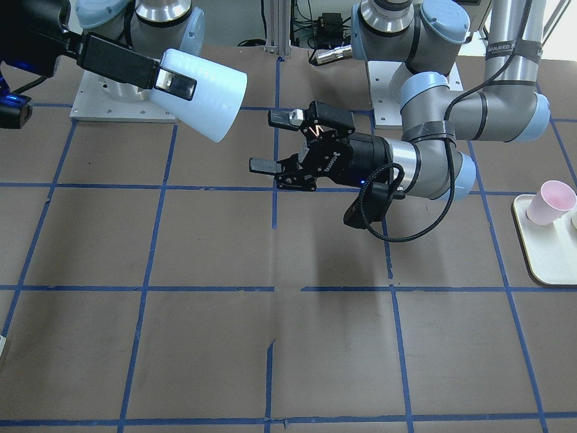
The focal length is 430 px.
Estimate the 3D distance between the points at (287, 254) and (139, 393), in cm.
37.3
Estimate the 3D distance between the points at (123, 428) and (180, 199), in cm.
46.0
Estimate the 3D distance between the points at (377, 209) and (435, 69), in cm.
61.1
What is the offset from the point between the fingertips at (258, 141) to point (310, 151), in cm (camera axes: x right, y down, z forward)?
6.6, 1.0, 0.9
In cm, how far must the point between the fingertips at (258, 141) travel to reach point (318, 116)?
9.1
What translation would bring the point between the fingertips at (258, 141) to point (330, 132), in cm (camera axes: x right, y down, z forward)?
9.2, -1.4, 0.5
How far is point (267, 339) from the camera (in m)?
0.80
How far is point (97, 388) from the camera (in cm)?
74.7
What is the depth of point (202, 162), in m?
1.00
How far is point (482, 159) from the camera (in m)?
1.04
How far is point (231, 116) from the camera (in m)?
0.45
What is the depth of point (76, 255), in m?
0.87
